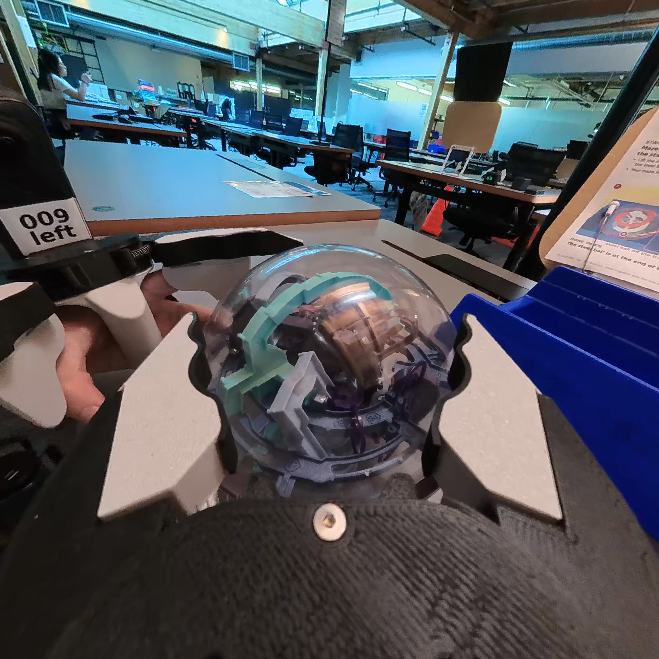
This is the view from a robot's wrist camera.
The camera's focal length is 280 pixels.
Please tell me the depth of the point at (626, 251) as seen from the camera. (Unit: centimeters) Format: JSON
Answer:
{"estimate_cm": 33.0}
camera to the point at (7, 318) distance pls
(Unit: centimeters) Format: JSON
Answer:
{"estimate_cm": 11.4}
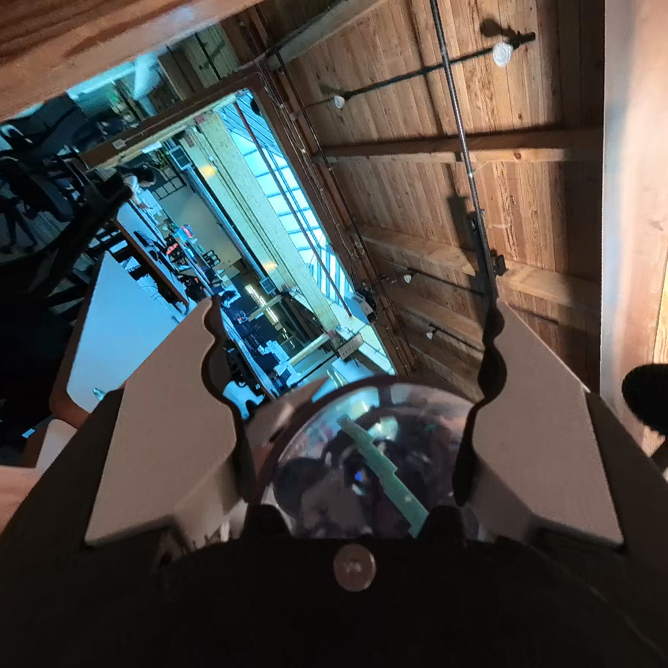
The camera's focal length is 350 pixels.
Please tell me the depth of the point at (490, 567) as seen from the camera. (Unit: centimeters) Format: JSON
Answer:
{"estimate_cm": 5.0}
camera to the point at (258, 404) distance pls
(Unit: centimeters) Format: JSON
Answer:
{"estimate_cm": 417.9}
